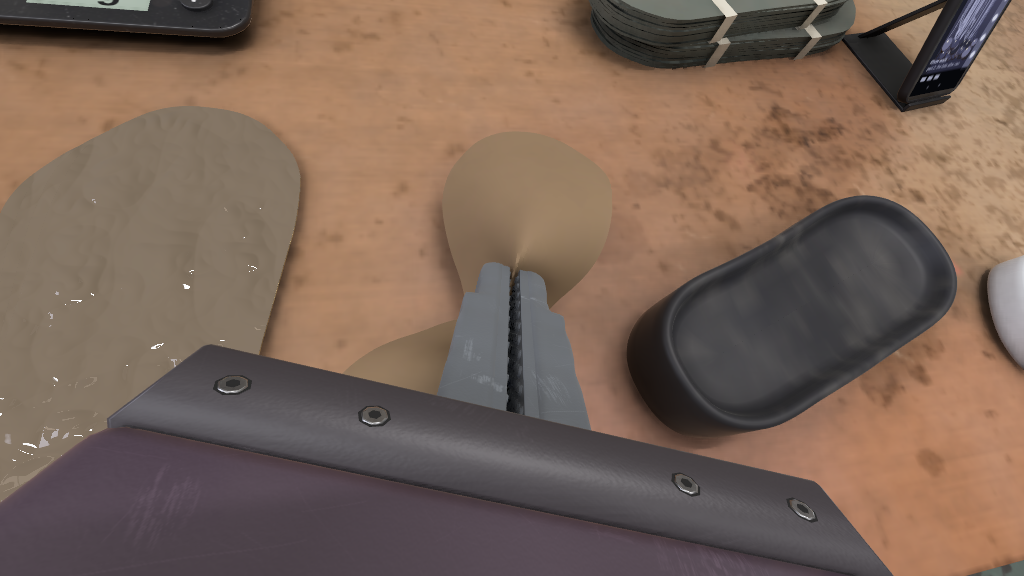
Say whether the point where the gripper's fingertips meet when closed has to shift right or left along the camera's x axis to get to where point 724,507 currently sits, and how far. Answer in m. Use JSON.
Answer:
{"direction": "right", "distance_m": 0.035}

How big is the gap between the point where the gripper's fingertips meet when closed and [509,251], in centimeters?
1.8

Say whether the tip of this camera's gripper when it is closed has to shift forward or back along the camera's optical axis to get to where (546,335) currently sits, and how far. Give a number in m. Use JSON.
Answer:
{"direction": "back", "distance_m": 0.056}

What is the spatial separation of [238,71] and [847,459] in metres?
0.44

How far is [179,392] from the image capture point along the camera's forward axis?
6.0 cm

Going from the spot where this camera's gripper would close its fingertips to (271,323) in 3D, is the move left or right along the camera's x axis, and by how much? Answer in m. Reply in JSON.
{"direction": "left", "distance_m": 0.121}

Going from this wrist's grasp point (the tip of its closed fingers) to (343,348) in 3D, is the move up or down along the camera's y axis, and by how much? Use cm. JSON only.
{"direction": "down", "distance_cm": 2.9}

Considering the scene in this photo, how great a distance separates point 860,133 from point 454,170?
362mm

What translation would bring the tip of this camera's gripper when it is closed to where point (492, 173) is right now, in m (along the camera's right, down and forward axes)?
(-0.008, -0.061, 0.039)

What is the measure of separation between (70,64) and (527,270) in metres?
0.31

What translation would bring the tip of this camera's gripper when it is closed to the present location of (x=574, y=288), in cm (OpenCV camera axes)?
(4.0, -0.2, 8.0)

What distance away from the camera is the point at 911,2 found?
0.48 meters

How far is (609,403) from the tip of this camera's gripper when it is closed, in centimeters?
9.9

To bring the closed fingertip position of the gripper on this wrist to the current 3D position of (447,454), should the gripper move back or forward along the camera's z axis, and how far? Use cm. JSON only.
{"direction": "back", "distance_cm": 12.3}

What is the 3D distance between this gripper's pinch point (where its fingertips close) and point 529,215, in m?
0.04

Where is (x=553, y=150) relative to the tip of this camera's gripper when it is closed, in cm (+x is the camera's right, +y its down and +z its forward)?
(2.4, -7.7, 5.2)

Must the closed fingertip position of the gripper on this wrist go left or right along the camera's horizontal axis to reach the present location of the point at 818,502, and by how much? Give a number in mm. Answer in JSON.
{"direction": "right", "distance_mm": 55}

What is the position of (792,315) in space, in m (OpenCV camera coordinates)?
(0.160, 0.016, 0.251)

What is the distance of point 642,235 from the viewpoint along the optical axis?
0.953 feet

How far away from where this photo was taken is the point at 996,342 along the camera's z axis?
0.31 m
